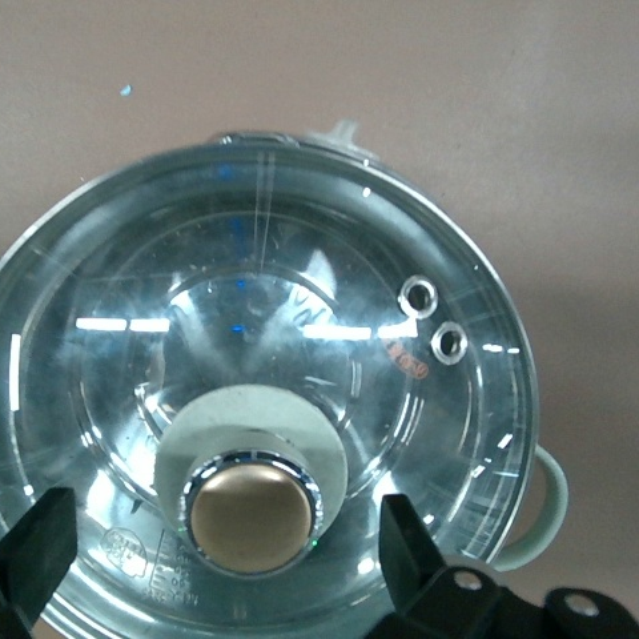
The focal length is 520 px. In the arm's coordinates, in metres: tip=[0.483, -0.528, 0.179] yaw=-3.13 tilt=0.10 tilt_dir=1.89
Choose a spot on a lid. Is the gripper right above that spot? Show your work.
Lid: at (397, 340)
Where the gripper would land: (228, 520)
Gap right in the picture ≈ 0.074 m
Gap up in the picture ≈ 0.041 m
Picture right, in the arm's axes = (cos(yaw), sin(yaw)) = (cos(-3.13), sin(-3.13)) = (-1.000, -0.012)
Picture up, in the arm's axes = (-sin(yaw), cos(yaw)) = (0.012, -1.000)
Move = gap right × picture right + gap up × picture up = 0.074 × (-1.000, -0.012) + 0.041 × (0.012, -1.000) = (-0.074, -0.042) m
Target = tip + move = (0.483, -0.528) + (-0.074, -0.042) = (0.409, -0.570) m
Distance to move = √((-0.074)² + (-0.042)²) = 0.085 m
Lined up (within 0.02 m)? 0.085 ≥ 0.02, so no
